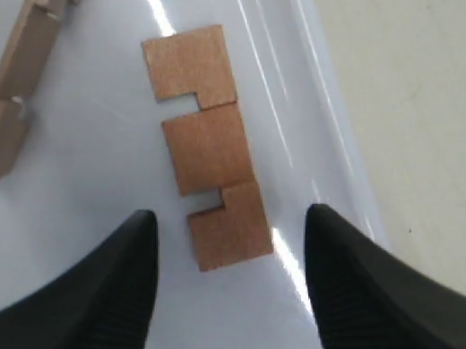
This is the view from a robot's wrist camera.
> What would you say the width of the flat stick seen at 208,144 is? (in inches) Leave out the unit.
1.0
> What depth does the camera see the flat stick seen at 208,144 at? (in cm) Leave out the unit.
14.1
